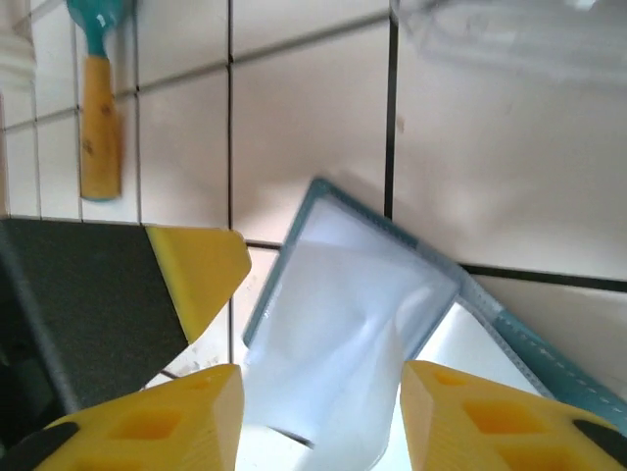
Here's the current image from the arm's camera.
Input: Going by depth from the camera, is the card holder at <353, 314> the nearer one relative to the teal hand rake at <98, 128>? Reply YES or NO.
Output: YES
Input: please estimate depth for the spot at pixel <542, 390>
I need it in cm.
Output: Close to 13 cm.
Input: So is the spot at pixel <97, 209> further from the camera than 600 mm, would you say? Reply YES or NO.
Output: NO
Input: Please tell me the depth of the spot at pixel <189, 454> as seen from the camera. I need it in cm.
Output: Somewhere near 6 cm.
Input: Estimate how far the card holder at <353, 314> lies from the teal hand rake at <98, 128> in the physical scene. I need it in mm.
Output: Looks like 230 mm.
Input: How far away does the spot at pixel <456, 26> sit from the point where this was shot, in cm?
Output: Roughly 14 cm.
